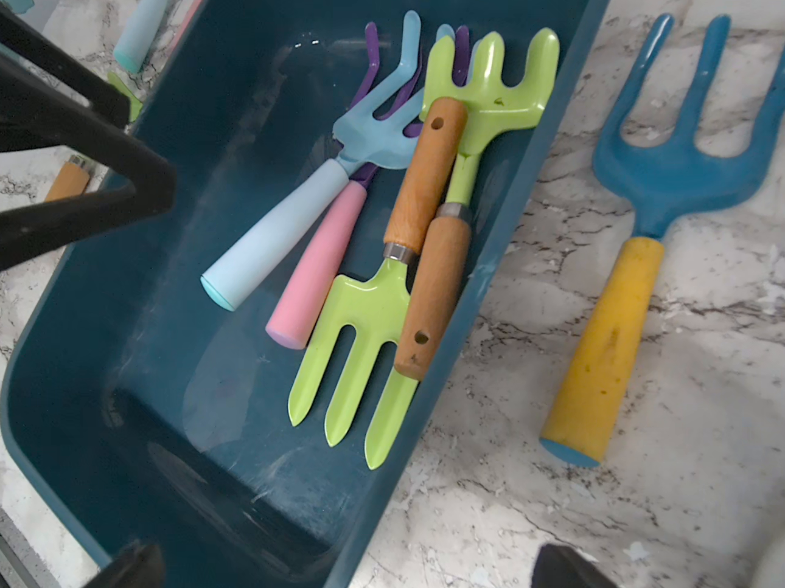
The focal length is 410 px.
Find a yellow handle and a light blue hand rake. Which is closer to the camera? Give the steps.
Yellow handle: pixel (633, 263), depth ~ 18.6 cm
Light blue hand rake: pixel (291, 225), depth ~ 22.3 cm
Comparison: 18.6 < 22.3
Closer to the camera: yellow handle
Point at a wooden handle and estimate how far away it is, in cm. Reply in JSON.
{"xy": [440, 135], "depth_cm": 21.3}
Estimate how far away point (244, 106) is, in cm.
30.0
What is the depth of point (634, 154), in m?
0.206
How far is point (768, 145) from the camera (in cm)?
18.8
